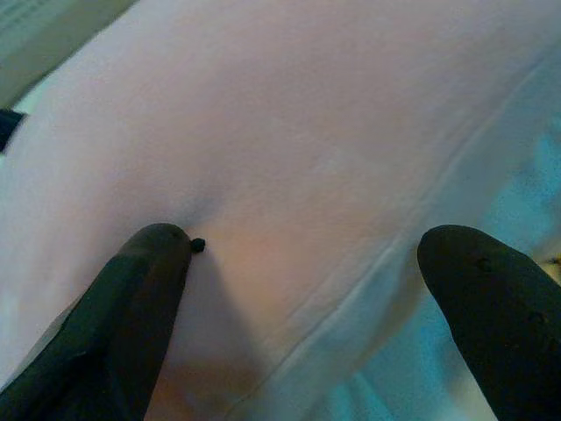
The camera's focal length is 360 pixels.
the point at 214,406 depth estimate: 0.091 m
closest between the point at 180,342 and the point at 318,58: the point at 180,342
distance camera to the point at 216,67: 0.113 m
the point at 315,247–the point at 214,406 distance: 0.048 m
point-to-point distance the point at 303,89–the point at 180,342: 0.082 m
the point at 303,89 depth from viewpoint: 0.113 m
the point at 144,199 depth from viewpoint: 0.108 m
